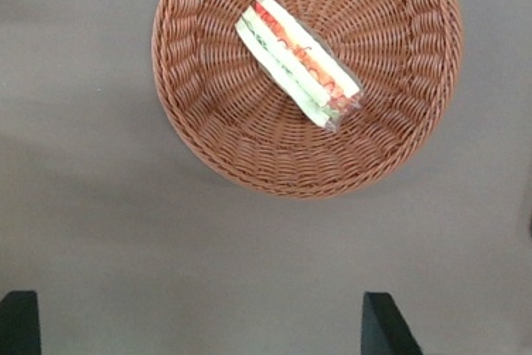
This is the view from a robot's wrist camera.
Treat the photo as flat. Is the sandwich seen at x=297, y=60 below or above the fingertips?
above
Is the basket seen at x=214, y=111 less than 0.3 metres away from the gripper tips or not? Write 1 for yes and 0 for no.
0
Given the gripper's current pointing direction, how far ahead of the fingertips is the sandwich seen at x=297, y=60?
approximately 0.340 metres
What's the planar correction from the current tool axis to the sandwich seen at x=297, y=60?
right 0.060 metres, up 0.055 metres
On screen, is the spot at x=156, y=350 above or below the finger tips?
below
